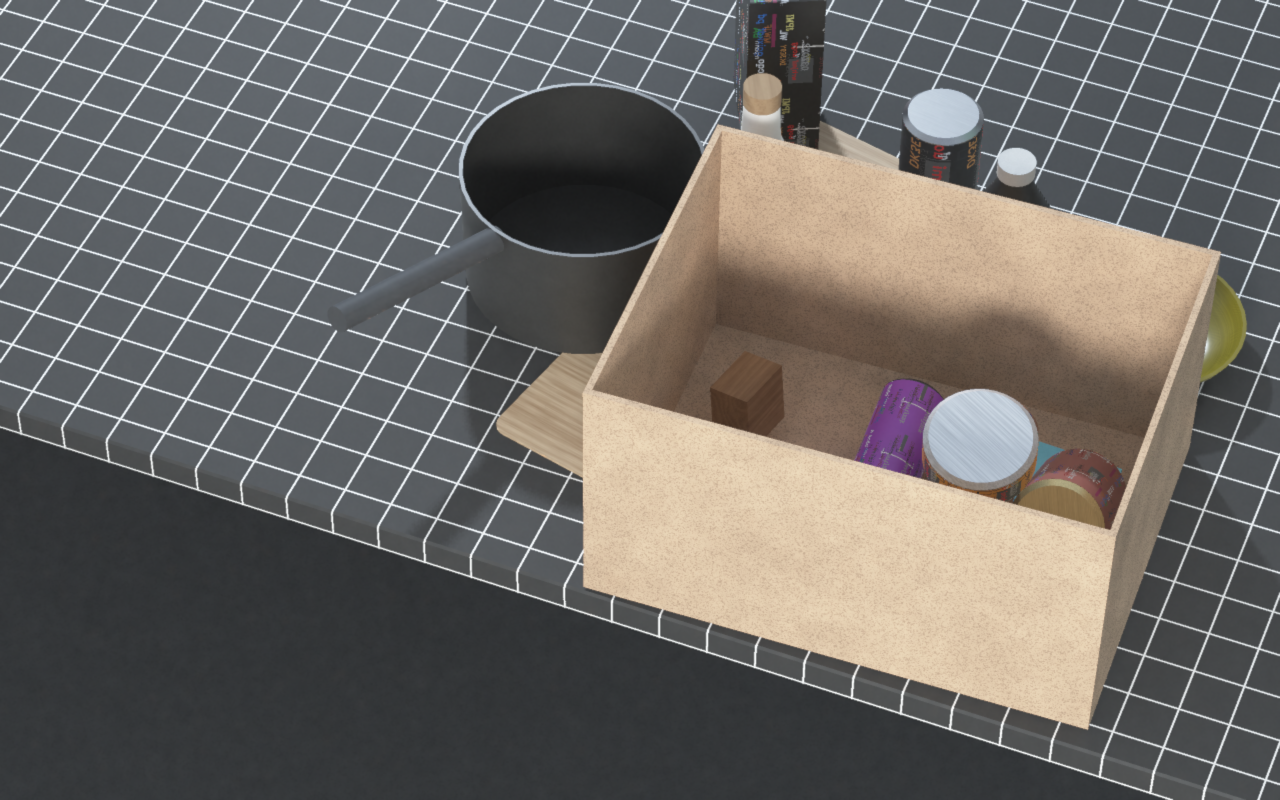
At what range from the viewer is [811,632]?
9.947 ft

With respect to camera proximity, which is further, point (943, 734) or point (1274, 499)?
point (943, 734)

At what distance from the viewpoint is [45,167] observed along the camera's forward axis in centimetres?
339.7

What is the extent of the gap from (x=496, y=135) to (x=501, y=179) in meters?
0.052

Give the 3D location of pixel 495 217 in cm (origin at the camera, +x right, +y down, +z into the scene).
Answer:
(-12.0, -15.2, 335.2)

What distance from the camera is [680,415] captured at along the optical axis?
9.555 feet

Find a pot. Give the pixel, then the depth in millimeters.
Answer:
(555, 214), 3355 millimeters

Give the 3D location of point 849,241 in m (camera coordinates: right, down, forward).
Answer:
(0.164, -0.124, 3.151)

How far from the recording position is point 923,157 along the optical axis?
3.267 m

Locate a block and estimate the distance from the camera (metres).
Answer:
(749,395), 3.115 metres

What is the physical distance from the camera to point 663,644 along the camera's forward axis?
3862 millimetres

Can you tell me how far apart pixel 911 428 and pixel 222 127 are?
699 millimetres

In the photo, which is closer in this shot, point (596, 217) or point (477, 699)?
point (596, 217)

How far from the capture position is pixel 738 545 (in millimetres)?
2989

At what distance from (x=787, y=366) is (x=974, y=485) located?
330mm

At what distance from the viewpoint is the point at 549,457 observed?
3178 millimetres

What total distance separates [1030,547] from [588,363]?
50.8cm

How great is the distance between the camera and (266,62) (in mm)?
3486

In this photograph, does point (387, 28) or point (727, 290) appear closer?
point (727, 290)
